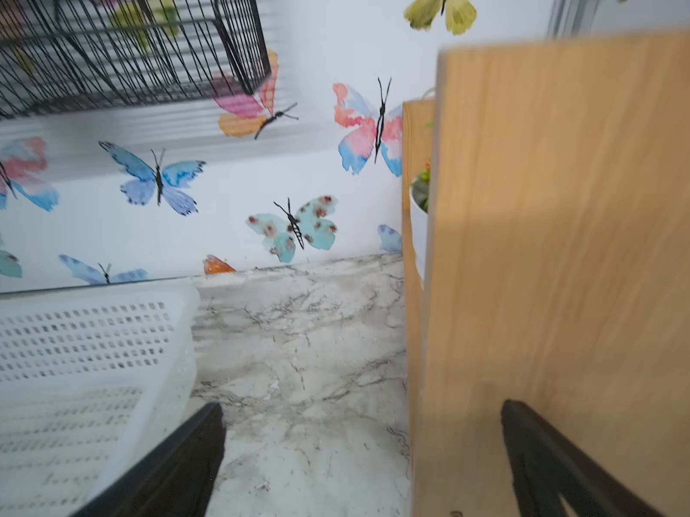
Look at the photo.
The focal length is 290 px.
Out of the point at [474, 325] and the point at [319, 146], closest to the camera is the point at [474, 325].
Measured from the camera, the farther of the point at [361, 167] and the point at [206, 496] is the point at [361, 167].
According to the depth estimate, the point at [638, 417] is 4.6 in from the camera.
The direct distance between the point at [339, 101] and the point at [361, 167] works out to 3.5 in.
